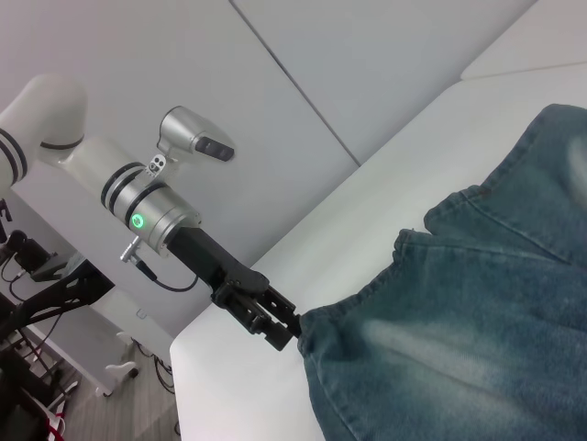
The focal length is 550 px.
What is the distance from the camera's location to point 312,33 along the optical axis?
79.7cm

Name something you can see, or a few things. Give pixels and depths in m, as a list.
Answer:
- shorts [459,349]: 0.392 m

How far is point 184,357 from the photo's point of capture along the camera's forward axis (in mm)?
743

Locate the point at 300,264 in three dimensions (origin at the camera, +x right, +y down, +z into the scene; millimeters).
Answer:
(1, 55, 723)

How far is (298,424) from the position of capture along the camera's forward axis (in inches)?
18.01

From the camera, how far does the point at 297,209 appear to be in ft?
2.824

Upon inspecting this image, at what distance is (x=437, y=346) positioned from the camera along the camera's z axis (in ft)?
1.343

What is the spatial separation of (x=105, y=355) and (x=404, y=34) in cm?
205.2

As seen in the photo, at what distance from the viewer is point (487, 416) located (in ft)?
1.085

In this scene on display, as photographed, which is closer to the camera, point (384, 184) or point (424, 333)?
point (424, 333)

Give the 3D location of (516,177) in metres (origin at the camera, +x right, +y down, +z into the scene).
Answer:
(0.195, -0.039, 0.502)

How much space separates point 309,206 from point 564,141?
1.443 ft

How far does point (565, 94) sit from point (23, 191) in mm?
661

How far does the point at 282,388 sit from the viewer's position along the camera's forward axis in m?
0.518

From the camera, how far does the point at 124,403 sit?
2131mm

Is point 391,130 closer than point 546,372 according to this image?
No

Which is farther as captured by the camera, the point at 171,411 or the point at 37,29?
the point at 171,411

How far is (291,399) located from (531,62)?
530 mm
